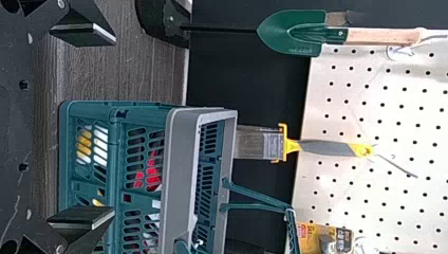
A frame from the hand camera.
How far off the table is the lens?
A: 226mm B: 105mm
A

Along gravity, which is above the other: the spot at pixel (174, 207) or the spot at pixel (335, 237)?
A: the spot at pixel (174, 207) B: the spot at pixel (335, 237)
B

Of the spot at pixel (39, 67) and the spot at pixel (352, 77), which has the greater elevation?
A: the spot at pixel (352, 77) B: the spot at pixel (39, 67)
A

